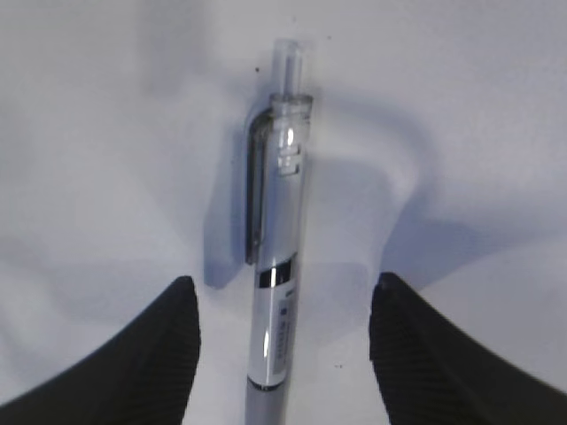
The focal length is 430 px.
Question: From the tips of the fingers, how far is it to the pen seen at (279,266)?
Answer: Roughly 0.8 cm

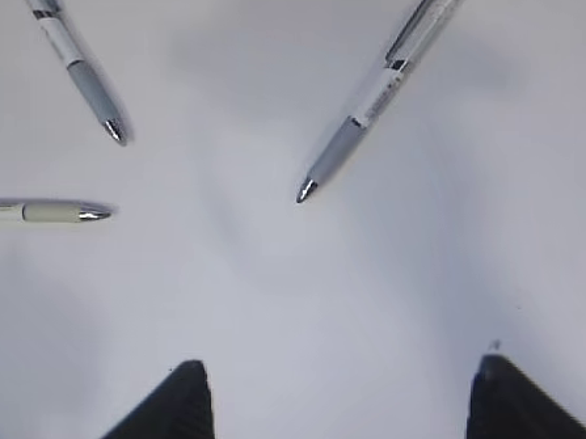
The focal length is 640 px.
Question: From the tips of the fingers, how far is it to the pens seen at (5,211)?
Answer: Roughly 34.7 cm

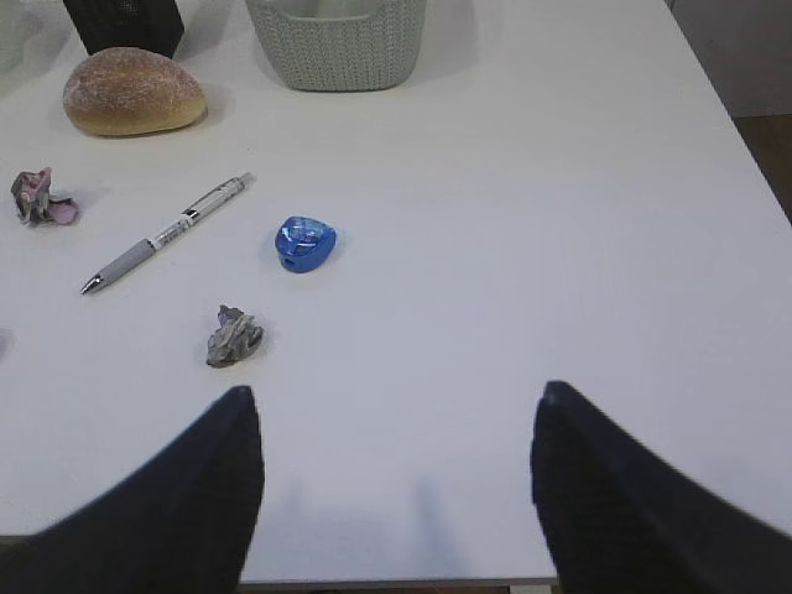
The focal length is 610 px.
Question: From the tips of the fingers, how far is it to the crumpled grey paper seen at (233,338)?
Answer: Roughly 26.9 cm

